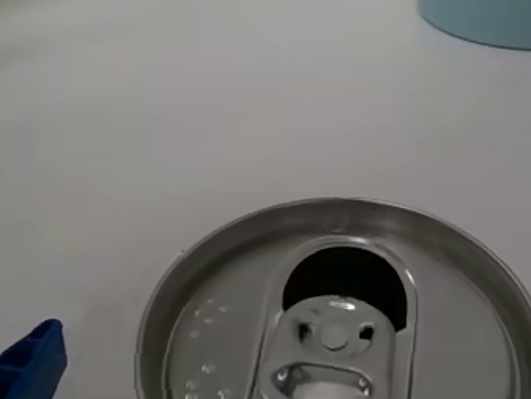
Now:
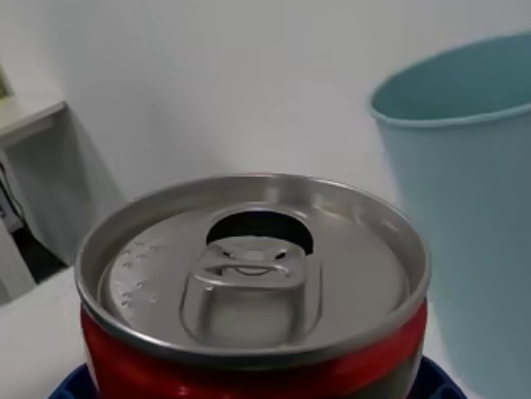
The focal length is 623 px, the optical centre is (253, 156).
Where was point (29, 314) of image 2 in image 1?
out of view
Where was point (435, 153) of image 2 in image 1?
out of view
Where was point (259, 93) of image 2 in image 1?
out of view
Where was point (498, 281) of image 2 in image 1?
out of view
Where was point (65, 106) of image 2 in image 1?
out of view
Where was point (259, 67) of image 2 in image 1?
out of view
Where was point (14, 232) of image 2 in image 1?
out of view
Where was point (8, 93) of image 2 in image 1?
out of view
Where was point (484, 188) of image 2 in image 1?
out of view
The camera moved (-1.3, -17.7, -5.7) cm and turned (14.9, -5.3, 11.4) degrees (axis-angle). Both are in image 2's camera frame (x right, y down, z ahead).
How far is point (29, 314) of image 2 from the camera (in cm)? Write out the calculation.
Same point in image 1: out of view, so can't triangulate
Estimated depth ≈ 80.5 cm
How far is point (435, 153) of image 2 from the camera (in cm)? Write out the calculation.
Same point in image 1: out of view, so can't triangulate
Estimated depth ≈ 36.3 cm
